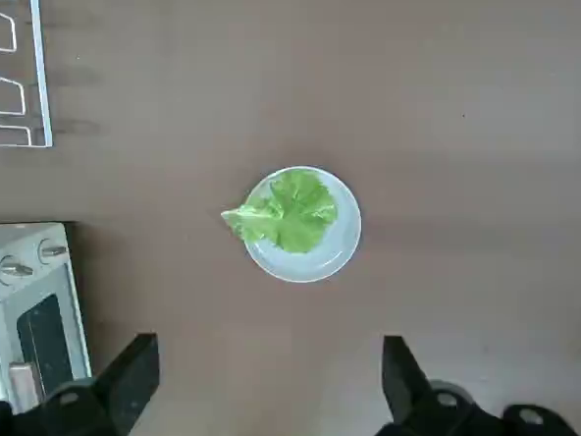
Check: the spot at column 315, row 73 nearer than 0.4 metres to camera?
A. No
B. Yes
A
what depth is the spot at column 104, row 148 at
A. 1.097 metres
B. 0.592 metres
B
